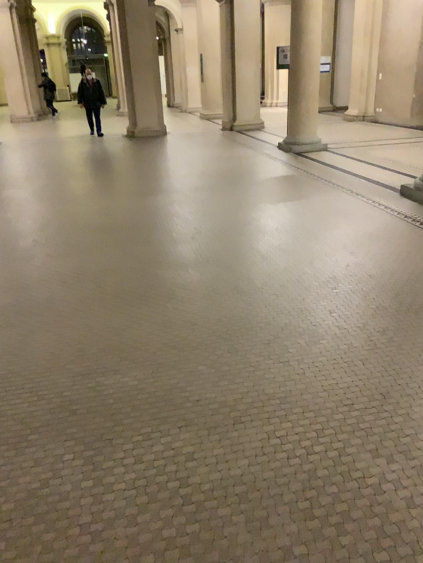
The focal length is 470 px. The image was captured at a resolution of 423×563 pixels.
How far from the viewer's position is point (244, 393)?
87.0 inches

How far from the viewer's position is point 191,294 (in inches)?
127

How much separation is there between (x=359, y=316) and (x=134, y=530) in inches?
72.0

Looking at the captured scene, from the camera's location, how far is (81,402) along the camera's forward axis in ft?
7.19

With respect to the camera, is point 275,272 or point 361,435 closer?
point 361,435

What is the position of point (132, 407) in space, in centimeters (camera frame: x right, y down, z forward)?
(-36, 61, 215)

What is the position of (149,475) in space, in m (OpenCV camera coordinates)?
(-0.23, 0.76, 1.77)

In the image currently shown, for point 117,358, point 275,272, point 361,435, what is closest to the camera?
point 361,435

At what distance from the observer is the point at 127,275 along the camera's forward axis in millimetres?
3592

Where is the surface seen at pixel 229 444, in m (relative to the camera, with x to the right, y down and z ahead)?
(0.08, 0.69, 1.91)

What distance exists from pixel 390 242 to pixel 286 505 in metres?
2.95

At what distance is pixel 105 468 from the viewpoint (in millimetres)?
1817

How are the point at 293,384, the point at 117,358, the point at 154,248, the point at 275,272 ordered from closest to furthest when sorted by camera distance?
the point at 293,384 → the point at 117,358 → the point at 275,272 → the point at 154,248

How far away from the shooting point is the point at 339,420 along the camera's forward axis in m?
2.01

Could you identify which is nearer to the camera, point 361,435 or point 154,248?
point 361,435

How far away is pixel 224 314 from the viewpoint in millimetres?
2951

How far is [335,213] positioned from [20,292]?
124 inches

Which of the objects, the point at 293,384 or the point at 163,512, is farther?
the point at 293,384

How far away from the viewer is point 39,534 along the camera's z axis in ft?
5.10

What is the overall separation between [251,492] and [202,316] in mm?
1374

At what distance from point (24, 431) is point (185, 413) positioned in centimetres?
70

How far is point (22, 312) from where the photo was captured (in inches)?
122

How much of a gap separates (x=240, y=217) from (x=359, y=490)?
133 inches
